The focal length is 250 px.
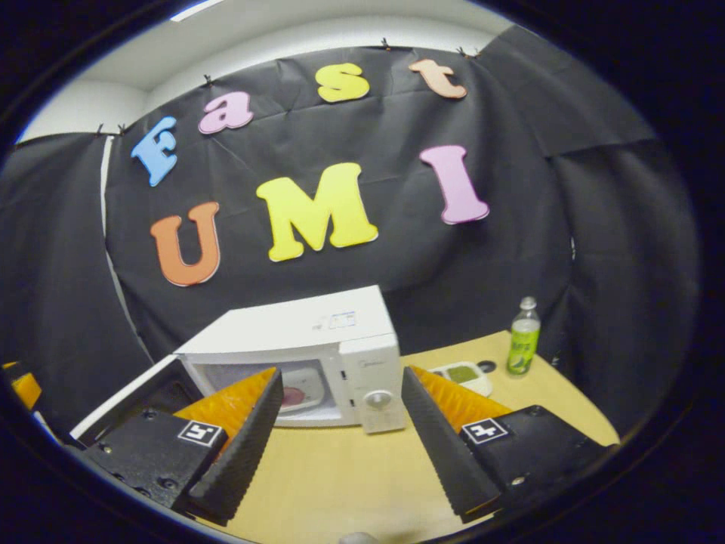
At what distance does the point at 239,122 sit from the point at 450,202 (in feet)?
2.667

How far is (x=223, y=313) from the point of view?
29.38 inches

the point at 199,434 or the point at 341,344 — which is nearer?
the point at 199,434

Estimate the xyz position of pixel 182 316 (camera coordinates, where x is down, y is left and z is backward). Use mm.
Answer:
(201, 707, -745)

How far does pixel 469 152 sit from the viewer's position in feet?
2.275

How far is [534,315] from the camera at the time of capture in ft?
1.310

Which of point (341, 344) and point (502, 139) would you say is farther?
point (502, 139)

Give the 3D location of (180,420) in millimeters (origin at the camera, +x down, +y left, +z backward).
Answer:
(67, 70, -57)

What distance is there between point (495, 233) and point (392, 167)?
42.8 cm

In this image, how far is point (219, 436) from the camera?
56 millimetres

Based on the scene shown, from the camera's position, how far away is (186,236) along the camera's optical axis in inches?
27.65

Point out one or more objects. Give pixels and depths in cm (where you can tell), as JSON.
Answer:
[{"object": "table", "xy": [346, 475]}, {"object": "green bottle", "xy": [523, 338], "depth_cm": 40.0}]

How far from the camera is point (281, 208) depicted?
0.720 m

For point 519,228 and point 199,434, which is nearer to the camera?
point 199,434

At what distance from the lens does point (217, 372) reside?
1.338ft

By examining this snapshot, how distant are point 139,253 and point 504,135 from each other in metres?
1.588

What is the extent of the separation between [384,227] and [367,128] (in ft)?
1.338

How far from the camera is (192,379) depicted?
350 millimetres
